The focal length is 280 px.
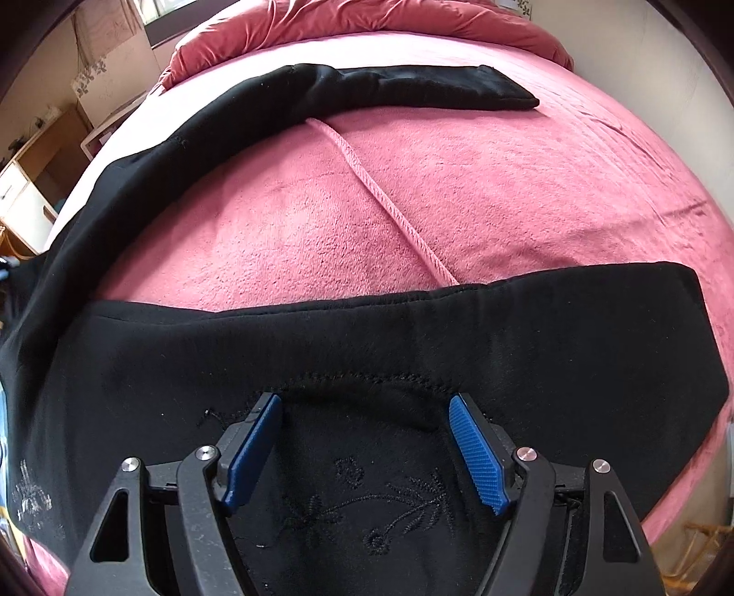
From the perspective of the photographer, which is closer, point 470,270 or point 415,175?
point 470,270

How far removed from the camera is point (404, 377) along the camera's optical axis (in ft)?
0.372

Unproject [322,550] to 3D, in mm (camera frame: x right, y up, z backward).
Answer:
(-17, -96, -87)

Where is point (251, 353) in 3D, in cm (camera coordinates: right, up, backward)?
(-5.1, -1.6, -11.9)

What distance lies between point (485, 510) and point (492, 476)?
0.045 meters

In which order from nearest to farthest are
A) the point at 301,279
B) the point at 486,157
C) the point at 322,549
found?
the point at 322,549 → the point at 301,279 → the point at 486,157

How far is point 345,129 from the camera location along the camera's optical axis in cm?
20.7

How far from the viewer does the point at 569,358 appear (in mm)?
111

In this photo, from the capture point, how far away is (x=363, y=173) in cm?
17.4

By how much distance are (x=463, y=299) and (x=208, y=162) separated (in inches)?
9.34

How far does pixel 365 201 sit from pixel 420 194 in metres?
0.036

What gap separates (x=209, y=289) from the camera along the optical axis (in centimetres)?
14.8

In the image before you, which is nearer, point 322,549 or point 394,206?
point 322,549

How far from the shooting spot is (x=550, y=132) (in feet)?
0.722

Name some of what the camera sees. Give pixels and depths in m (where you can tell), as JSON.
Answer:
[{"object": "wall", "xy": [664, 82]}, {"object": "pink bed cover", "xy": [504, 183], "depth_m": 0.174}]

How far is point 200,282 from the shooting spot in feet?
0.492

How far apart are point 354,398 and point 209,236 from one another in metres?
0.144

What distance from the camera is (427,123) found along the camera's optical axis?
0.695 ft
